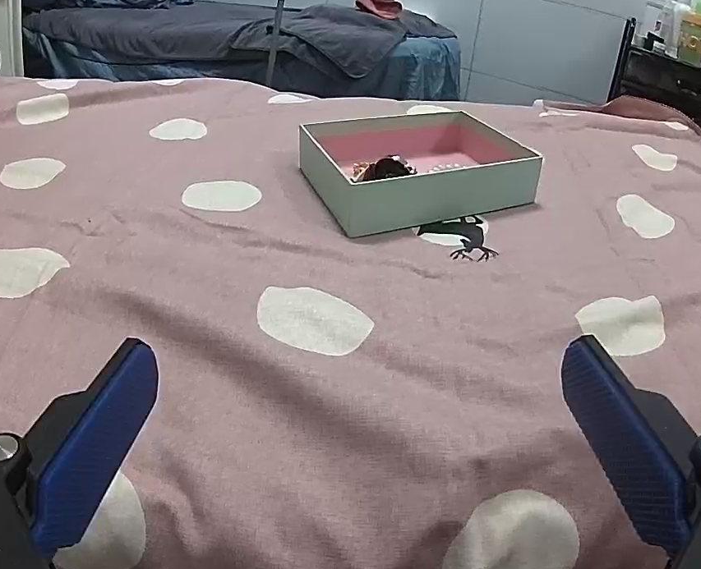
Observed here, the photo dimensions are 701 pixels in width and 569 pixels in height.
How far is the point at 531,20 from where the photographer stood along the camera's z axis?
54.70 inches

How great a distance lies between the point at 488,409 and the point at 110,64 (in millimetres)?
1550

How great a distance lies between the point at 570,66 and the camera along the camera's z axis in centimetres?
140.8

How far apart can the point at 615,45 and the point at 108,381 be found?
1.67 meters

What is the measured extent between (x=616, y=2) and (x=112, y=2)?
5.936 feet

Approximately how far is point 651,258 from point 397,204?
0.22 m

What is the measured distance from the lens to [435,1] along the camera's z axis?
1.50 m

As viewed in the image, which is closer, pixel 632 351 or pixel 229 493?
pixel 229 493

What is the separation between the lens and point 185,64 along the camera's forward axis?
120.7 centimetres

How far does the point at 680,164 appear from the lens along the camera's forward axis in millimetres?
543

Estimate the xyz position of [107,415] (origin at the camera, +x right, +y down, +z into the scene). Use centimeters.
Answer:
(-4.8, 2.8, 9.1)

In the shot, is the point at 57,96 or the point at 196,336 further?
the point at 57,96

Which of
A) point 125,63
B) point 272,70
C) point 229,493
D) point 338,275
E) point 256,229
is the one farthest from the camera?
point 125,63

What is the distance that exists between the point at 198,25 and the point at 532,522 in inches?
55.00

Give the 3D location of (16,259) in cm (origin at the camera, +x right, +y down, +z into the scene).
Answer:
(-23.2, -0.7, 29.7)

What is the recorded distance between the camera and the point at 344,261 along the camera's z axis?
367 mm

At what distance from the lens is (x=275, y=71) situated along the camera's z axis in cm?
108.3

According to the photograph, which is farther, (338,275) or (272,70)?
(272,70)

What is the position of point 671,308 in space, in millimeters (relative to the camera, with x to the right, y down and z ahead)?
(227, 26, 308)

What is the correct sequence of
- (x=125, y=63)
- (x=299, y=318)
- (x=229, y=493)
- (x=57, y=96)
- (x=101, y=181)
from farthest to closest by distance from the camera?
(x=125, y=63) → (x=57, y=96) → (x=101, y=181) → (x=299, y=318) → (x=229, y=493)

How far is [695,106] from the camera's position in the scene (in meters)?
0.89

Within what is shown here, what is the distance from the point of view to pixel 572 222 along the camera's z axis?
43.2 centimetres

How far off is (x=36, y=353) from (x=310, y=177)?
0.31 meters
